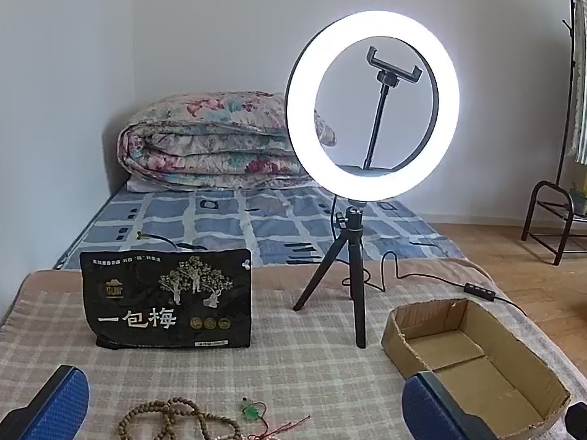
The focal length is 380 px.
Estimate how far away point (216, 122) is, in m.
1.18
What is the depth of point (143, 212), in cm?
110.6
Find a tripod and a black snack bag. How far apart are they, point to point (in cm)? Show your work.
Tripod: pixel (389, 75), depth ≈ 40.3 cm
Black snack bag: pixel (141, 298), depth ≈ 51.3 cm
Offset in the image plane ≈ 42.4 cm
Depth offset = 51.3 − 40.3 = 11.0 cm
Straight-line distance = √(offset in the image plane² + depth offset²) = √(42.4² + 11.0²) = 43.8 cm
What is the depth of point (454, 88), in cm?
42.5
